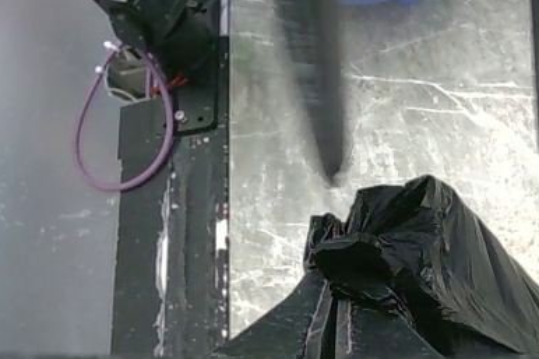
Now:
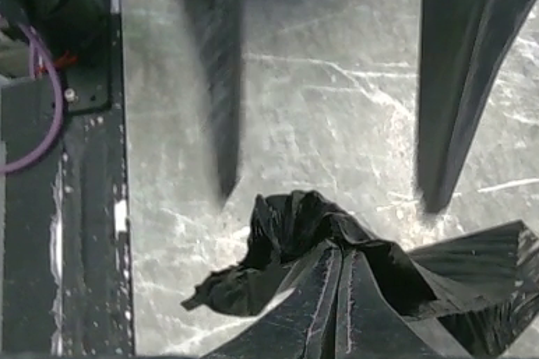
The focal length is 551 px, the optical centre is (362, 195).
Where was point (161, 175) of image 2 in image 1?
[260, 195]
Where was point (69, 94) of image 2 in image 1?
[179, 115]
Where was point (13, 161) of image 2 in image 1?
[127, 179]
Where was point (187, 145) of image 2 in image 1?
[287, 166]
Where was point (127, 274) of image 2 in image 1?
[225, 292]
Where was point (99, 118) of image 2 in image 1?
[206, 138]
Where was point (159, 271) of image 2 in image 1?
[255, 291]
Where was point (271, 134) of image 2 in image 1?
[370, 157]
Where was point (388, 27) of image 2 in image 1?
[495, 45]
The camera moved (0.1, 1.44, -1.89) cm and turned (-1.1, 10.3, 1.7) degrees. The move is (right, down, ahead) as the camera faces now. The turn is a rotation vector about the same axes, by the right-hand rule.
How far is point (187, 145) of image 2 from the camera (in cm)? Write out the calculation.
Same point in image 1: (287, 166)
Lens distortion: small
Without the rotation = (287, 166) rotated by (1.1, -10.3, -1.7) degrees = (181, 158)
Parallax in y = 158 - 145 = 13 px
Pixels from centre = 158 - 195 = -37 px
Depth = (focal length × move down - pixels from centre × move ahead) / parallax = (551 × 1.44 - (-37) × (-1.89)) / 13 = (793.44 - 69.93) / 13 = 723.51 / 13 = 55.7 cm
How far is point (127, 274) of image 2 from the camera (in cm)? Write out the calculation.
Same point in image 1: (225, 292)
Lens distortion: small
Without the rotation = (225, 292) rotated by (1.1, -10.3, -1.7) degrees = (117, 293)
Parallax in y = 293 - 274 = 19 px
Pixels from centre = 293 - 195 = 98 px
Depth = (focal length × move down - pixels from centre × move ahead) / parallax = (551 × 1.44 - 98 × (-1.89)) / 19 = (793.44 - (-185.22)) / 19 = 978.66 / 19 = 51.5 cm
